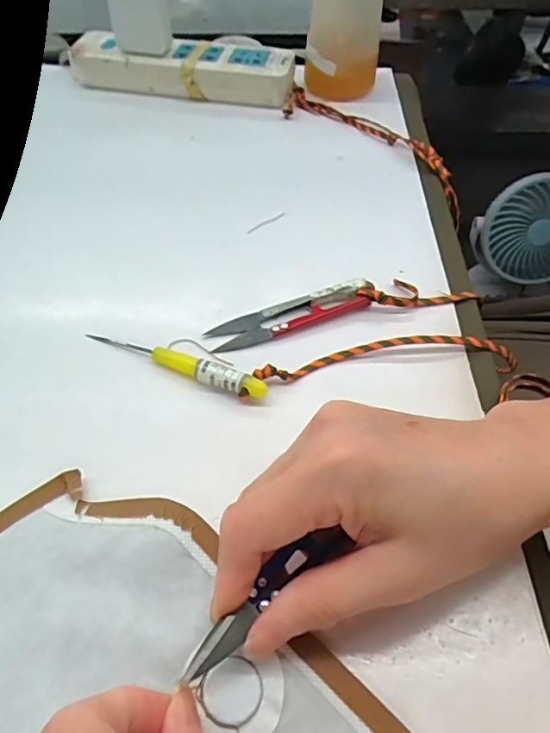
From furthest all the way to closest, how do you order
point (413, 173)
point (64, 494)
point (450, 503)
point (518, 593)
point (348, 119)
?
point (348, 119), point (413, 173), point (64, 494), point (518, 593), point (450, 503)

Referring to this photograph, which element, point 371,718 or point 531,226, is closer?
point 371,718

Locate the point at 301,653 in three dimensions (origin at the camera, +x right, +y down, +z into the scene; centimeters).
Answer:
(1.0, 10.7, 19.4)

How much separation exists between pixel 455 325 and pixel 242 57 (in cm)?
31.6

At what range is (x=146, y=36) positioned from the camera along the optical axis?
0.441 meters

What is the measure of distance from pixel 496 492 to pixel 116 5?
47.1 centimetres

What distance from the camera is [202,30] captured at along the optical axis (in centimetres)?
64.4

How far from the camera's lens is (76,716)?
14.0 cm

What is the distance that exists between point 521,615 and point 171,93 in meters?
0.469

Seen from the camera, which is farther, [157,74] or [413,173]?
[157,74]

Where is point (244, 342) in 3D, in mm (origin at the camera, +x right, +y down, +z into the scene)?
(-17, -13, 291)

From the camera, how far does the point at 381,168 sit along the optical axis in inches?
15.97

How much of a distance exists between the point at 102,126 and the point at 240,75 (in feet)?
0.428

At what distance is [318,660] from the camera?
0.633ft

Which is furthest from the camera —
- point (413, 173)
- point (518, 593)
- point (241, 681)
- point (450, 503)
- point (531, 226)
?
point (531, 226)

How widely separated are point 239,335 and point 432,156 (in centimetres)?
22.7

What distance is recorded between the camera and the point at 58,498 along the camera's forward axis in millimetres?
230

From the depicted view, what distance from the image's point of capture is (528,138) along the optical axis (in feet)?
4.425

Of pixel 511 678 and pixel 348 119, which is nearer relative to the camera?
pixel 511 678

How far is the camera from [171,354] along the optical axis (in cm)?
27.8

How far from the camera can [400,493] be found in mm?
166

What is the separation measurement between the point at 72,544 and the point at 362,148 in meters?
0.360

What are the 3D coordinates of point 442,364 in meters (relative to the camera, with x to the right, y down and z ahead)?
(0.092, -0.001, 0.285)
